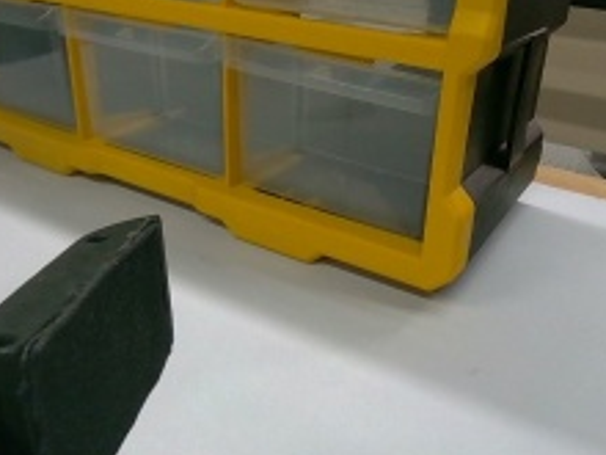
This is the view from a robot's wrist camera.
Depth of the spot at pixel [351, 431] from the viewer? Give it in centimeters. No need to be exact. 21 centimeters from the camera.
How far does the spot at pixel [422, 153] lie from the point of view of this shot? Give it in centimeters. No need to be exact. 26 centimeters.
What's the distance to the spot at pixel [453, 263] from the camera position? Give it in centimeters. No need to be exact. The spot at pixel [453, 263] sits about 26 centimeters away.
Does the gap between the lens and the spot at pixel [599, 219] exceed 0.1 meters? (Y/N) Y
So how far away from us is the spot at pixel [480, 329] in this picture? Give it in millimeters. The spot at pixel [480, 329] sits about 262 millimeters away.
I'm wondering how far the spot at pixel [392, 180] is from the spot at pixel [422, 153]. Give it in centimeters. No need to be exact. It's about 2 centimeters.
